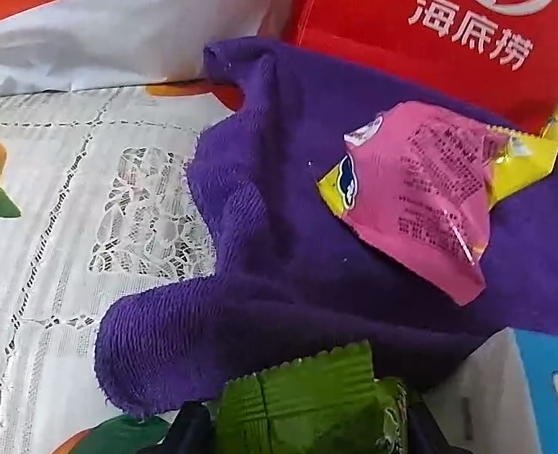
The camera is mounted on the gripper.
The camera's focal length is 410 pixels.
[request] Is point (316, 244) less than 11 cm away from where the picture was taken?
A) No B) Yes
[reply] A
[request] Is point (157, 195) less than 10 cm away from where the picture was taken?
A) Yes B) No
[reply] B
[request] Is point (109, 174) less than 8 cm away from where the picture was taken?
A) Yes B) No
[reply] B
[request] Is point (538, 163) less than 6.6 cm away from where the picture was taken?
A) No B) Yes
[reply] A
